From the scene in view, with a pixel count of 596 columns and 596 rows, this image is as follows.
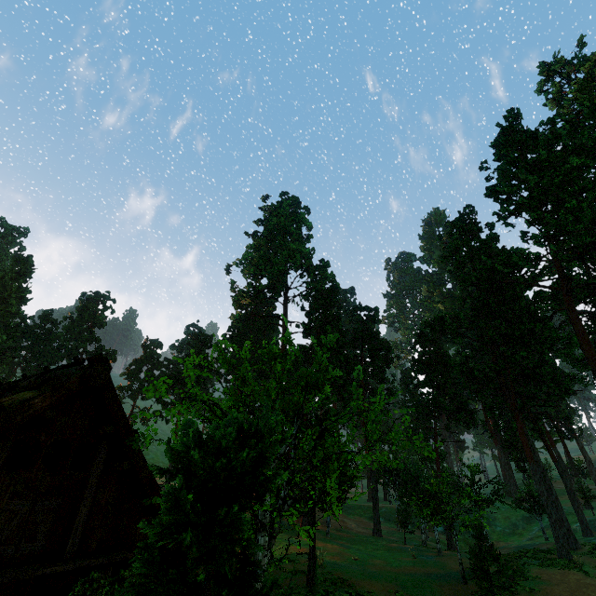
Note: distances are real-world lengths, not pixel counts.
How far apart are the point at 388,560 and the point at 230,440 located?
27090 mm

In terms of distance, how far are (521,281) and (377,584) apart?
31.6 meters

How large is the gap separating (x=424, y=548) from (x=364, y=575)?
45.9 feet

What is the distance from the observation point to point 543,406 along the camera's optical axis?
33.4m

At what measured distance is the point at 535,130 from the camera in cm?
3450

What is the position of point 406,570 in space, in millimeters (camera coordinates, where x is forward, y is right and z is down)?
(19531, 7111, 17853)

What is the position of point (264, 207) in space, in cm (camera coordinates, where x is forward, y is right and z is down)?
(5859, -668, -1785)

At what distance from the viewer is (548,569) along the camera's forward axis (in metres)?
19.4

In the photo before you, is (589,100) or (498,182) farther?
(498,182)

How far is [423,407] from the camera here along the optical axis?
126ft

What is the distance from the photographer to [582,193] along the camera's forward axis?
27766 millimetres

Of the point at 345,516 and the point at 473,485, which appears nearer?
the point at 473,485

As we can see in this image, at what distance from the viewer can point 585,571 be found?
1911 cm

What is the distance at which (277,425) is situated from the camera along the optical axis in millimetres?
3324

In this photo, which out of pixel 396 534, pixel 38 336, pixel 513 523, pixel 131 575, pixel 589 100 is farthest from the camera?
pixel 38 336

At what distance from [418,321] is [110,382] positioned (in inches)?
3114

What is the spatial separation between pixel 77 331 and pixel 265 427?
205ft

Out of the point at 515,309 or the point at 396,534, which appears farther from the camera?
the point at 396,534

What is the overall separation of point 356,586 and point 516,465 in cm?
4708

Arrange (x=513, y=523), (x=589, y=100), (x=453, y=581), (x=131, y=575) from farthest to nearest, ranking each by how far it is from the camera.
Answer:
1. (x=513, y=523)
2. (x=589, y=100)
3. (x=453, y=581)
4. (x=131, y=575)

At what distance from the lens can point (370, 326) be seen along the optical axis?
1850 inches

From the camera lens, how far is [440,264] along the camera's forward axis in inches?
2872

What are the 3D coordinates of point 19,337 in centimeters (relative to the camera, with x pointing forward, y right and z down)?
(4991, -4671, 663)
